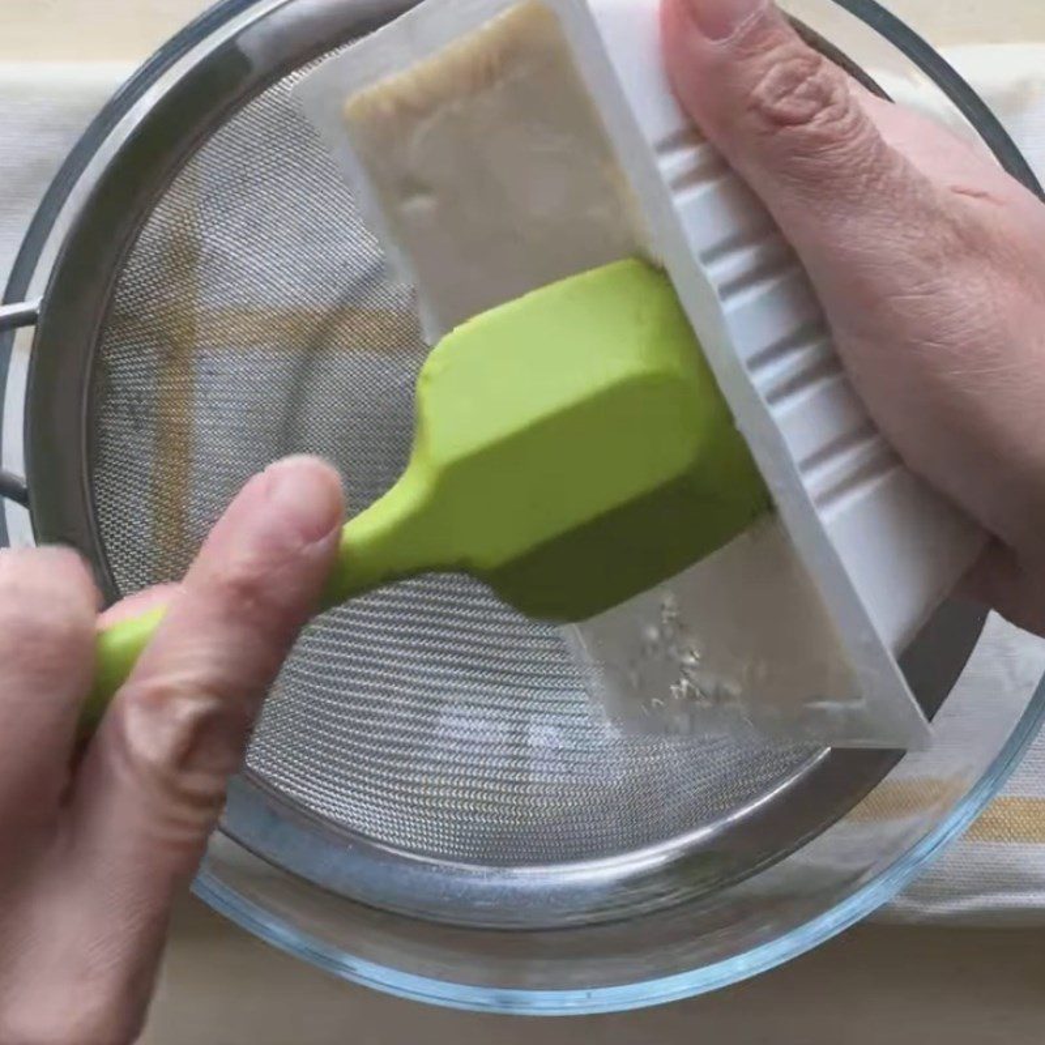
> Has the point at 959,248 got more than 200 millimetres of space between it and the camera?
yes
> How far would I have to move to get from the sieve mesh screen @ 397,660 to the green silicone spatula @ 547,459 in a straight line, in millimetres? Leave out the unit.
159
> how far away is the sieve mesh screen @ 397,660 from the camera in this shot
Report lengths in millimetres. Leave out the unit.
493
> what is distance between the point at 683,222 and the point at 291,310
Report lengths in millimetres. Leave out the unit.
166
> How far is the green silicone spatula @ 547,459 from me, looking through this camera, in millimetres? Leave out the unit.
345
